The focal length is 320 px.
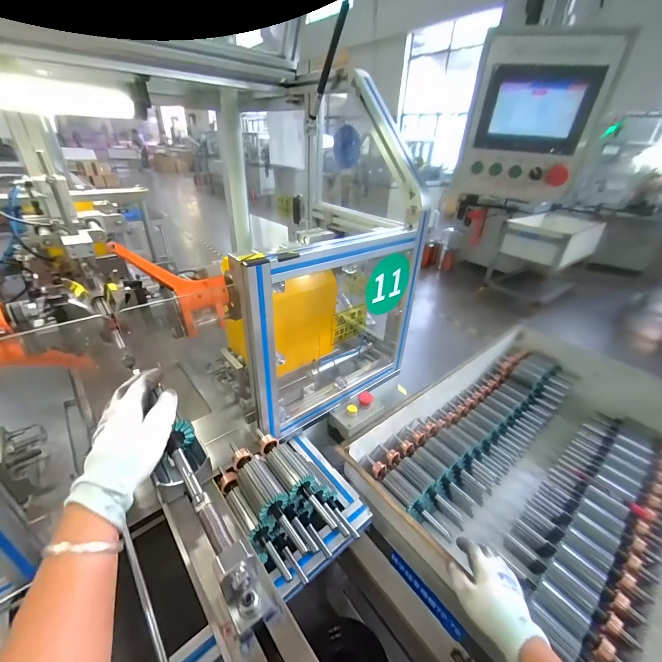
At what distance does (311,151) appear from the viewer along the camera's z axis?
92.0cm

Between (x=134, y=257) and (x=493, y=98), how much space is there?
0.819 meters

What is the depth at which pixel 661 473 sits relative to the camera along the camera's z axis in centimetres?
88.8

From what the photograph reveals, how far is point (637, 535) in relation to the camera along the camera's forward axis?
0.724 meters

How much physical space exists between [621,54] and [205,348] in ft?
3.552

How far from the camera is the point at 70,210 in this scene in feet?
2.093

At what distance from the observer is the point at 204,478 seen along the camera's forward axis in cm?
36.4

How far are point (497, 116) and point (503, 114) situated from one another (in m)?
0.012

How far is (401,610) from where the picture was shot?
0.712 m

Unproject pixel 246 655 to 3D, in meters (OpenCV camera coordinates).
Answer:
(-0.065, 0.252, 0.247)

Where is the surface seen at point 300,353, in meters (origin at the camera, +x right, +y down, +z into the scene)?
(-0.085, 0.062, 0.867)

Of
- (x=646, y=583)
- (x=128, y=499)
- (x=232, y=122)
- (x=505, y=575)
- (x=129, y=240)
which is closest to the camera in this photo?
(x=128, y=499)

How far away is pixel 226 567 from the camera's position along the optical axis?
24.5cm

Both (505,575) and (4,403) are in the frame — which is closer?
(505,575)

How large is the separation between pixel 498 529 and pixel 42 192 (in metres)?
1.336

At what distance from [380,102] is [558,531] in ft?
3.486

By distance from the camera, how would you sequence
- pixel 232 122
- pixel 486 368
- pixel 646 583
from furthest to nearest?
pixel 486 368 > pixel 232 122 > pixel 646 583

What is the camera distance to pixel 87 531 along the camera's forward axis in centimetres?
26.2

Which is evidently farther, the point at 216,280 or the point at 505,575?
the point at 216,280

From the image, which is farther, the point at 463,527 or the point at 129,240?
the point at 129,240

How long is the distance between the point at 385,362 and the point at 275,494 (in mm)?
496

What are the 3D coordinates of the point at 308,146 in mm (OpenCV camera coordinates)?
(-64, -532, 916)

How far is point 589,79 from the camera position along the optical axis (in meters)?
0.620
